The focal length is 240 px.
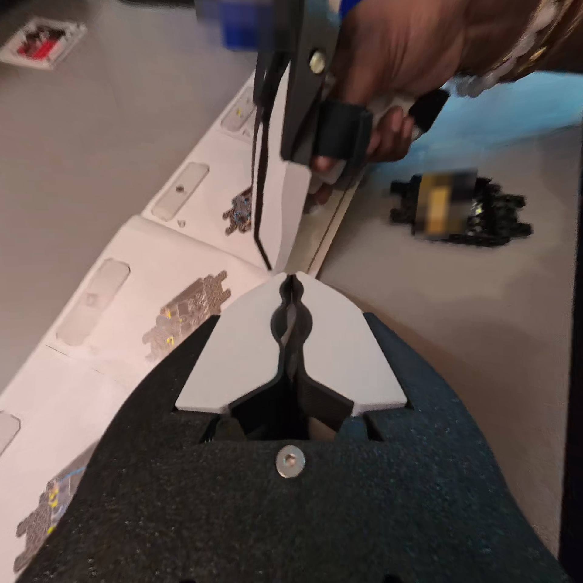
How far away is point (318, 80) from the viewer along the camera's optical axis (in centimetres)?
9.8

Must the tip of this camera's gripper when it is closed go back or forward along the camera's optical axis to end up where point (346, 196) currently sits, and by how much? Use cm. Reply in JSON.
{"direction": "forward", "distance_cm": 3.7}

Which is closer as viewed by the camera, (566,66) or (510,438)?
(510,438)

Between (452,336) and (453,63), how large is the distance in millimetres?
155

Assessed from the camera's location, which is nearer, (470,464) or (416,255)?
(470,464)

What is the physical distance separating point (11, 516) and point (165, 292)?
124mm

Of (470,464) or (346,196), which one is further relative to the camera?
(346,196)

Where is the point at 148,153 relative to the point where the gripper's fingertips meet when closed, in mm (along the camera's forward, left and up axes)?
(46, 111, 99)

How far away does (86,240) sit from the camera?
0.539 feet

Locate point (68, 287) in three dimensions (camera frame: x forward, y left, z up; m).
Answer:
(0.153, 0.139, 0.003)

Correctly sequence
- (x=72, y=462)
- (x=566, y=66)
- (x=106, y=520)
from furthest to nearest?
(x=566, y=66) → (x=72, y=462) → (x=106, y=520)

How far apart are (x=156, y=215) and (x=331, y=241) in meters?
0.124

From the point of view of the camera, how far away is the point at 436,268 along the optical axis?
0.544 feet

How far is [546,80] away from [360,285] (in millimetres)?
292

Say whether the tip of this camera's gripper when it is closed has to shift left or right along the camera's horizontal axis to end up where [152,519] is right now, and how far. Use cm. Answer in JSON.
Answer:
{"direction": "left", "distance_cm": 2.4}

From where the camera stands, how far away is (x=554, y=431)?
135 mm

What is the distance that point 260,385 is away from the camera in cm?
6.9

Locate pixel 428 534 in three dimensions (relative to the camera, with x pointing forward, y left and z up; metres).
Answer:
(0.040, -0.023, -0.040)

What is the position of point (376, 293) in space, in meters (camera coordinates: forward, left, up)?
(0.159, -0.055, -0.001)

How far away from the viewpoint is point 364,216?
17.8cm

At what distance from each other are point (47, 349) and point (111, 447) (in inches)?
5.09

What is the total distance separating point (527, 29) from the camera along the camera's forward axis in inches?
5.05

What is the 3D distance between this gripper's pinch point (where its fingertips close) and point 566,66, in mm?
224

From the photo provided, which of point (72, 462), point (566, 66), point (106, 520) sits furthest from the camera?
point (566, 66)

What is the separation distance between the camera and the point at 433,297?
0.159m

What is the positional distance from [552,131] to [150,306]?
35.2cm

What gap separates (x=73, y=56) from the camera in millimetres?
225
